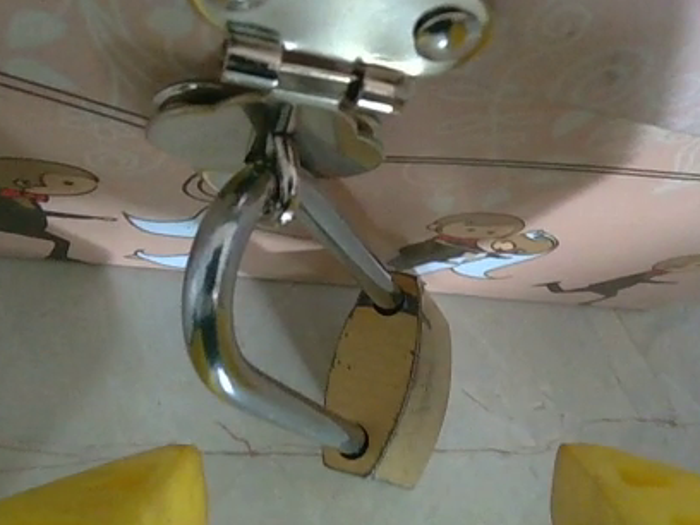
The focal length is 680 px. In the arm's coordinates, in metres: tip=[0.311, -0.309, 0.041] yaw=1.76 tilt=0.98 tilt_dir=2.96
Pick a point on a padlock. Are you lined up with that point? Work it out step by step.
Padlock: at (386, 390)
Where the gripper would land if lowered straight down: (355, 487)
Offset right in the picture ≈ 0.001 m
Offset up in the picture ≈ 0.013 m
Picture right, in the arm's axes = (cos(yaw), sin(yaw)) = (cos(1.76), sin(1.76)) = (-0.188, 0.982)
Picture up, in the arm's axes = (-sin(yaw), cos(yaw)) = (-0.982, -0.188)
Move = offset right · picture right + offset up · picture up = 0.001 · (-0.188, 0.982) + 0.013 · (-0.982, -0.188) = (-0.013, -0.001) m
Goal = tip + move = (0.311, -0.309) + (-0.013, -0.001) = (0.298, -0.310) m
Length of the move = √((-0.013)² + (-0.001)²) = 0.013 m
Lined up (within 0.02 m)? 0.013 < 0.02, so yes
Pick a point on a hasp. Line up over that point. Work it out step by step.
Hasp: at (331, 4)
Where the gripper would land if lowered straight down: (355, 487)
Offset right in the picture ≈ -0.032 m
Offset up in the picture ≈ 0.030 m
Picture right, in the arm's axes = (cos(yaw), sin(yaw)) = (cos(1.76), sin(1.76)) = (-0.188, 0.982)
Picture up, in the arm's axes = (-sin(yaw), cos(yaw)) = (-0.982, -0.188)
Move = offset right · picture right + offset up · picture up = -0.032 · (-0.188, 0.982) + 0.030 · (-0.982, -0.188) = (-0.023, -0.037) m
Goal = tip + move = (0.311, -0.309) + (-0.023, -0.037) = (0.288, -0.346) m
Length of the move = √((-0.023)² + (-0.037)²) = 0.044 m
Lined up before moving (within 0.02 m)? 0.044 ≥ 0.02, so no
